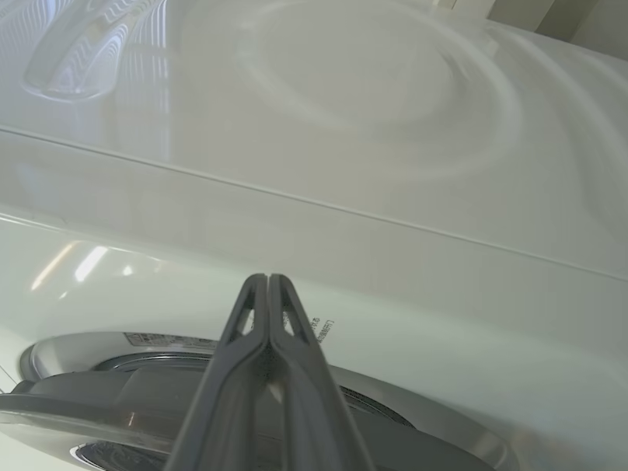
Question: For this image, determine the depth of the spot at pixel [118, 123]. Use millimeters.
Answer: 191 mm

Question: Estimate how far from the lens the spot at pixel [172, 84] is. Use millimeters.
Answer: 225 mm

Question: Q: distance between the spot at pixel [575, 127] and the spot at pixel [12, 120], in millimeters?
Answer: 378 mm

